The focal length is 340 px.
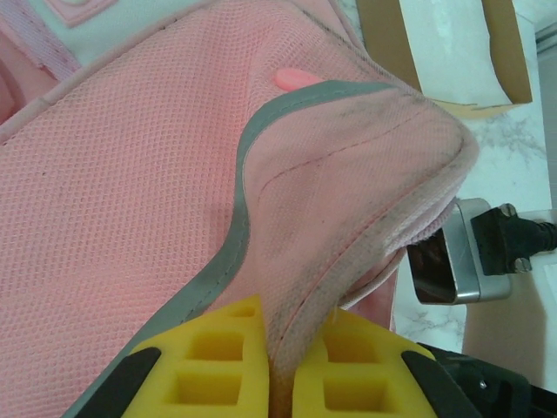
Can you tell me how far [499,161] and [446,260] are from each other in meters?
0.430

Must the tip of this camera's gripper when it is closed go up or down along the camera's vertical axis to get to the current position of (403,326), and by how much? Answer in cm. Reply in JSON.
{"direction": "down", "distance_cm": 9.4}

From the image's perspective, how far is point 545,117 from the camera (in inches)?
22.94

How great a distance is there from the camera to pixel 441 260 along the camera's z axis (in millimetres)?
140

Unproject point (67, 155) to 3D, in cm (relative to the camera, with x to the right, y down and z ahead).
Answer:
(-9.0, -2.2, 14.5)

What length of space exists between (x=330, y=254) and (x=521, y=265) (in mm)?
99

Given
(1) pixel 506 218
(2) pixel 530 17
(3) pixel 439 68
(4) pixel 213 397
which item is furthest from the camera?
(2) pixel 530 17

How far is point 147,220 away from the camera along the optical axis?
0.481ft

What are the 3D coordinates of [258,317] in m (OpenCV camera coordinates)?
(-0.004, 0.025, 0.076)

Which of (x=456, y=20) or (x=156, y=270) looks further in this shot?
(x=456, y=20)

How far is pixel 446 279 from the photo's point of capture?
13.8 centimetres

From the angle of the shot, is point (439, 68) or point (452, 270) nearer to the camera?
point (452, 270)

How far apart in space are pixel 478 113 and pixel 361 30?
0.571 ft

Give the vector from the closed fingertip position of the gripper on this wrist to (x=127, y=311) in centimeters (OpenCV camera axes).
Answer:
(-6.2, 1.3, 4.2)

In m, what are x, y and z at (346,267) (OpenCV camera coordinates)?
(0.013, 0.011, 0.063)

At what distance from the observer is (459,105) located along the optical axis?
0.386m

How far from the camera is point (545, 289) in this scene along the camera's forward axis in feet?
0.406

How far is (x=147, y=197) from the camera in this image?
148 millimetres

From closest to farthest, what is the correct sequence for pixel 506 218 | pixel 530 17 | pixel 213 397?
pixel 213 397 < pixel 506 218 < pixel 530 17

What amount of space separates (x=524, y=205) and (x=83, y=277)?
1.866ft

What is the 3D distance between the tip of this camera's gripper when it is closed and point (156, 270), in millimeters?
71

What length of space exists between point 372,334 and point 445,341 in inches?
14.82

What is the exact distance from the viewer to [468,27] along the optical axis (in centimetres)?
42.8

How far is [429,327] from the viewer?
371 mm

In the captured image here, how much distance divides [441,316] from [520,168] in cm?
27.8

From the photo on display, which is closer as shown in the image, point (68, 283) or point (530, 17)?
point (68, 283)

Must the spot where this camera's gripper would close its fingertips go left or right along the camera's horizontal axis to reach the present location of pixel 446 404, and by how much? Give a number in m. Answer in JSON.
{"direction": "right", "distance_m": 0.024}
